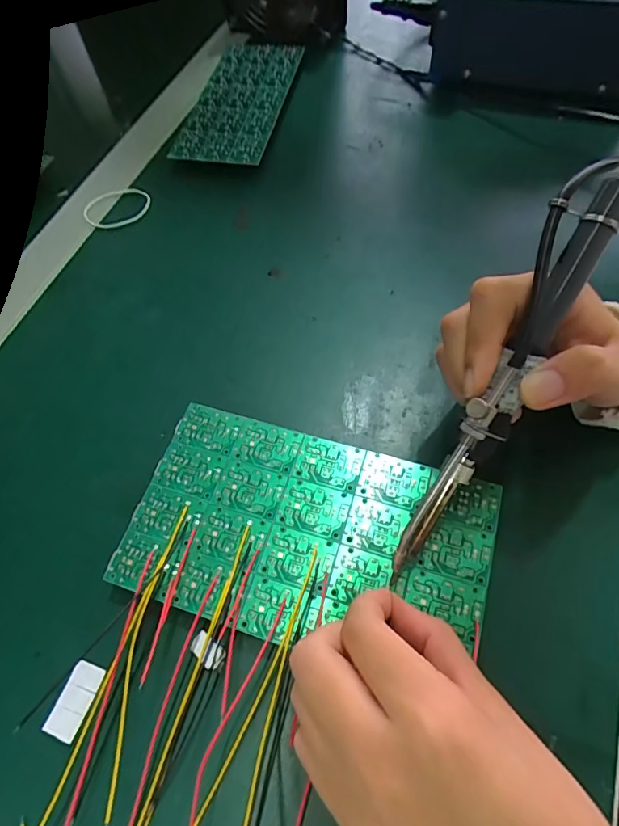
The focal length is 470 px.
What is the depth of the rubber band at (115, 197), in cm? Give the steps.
Opposite edges: (83, 217), (151, 200)
Real size ≈ 5.6 cm
Size in pixels = sqrt((151 - 83)^2 + (217 - 200)^2) = 70 px
Depth = focal length * real size / size in pixels = 470 * 5.6 / 70 = 37.6 cm
